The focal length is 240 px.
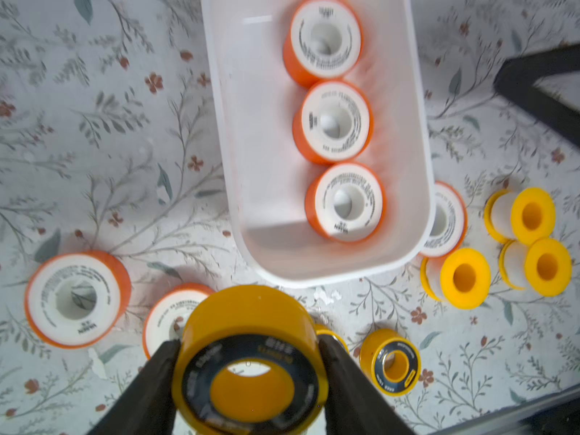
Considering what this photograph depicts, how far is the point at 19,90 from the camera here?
6.96 inches

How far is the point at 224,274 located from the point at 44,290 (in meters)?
0.141

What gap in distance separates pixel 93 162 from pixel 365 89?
0.261 meters

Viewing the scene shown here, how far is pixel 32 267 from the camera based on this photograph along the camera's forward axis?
7.09 inches

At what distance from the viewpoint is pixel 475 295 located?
27.1cm

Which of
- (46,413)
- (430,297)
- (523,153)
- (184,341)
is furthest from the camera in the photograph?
(523,153)

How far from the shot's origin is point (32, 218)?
0.591ft

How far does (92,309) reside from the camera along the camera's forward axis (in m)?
0.175

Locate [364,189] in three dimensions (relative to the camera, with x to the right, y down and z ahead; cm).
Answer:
(6.6, -2.5, 23.6)

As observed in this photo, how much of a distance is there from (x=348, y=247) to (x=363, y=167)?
0.069 meters

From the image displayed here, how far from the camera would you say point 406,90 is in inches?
8.35

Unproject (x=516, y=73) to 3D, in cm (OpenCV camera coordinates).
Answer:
(13.0, -7.9, 16.3)

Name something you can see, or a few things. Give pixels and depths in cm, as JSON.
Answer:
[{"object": "white storage box", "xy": [264, 150], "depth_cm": 23.0}]

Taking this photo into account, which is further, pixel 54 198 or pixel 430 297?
pixel 430 297

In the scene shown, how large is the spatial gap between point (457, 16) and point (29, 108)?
0.434 meters

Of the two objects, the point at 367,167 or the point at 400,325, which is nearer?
the point at 367,167

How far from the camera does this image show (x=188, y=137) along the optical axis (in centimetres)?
21.6

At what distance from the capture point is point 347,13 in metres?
0.225
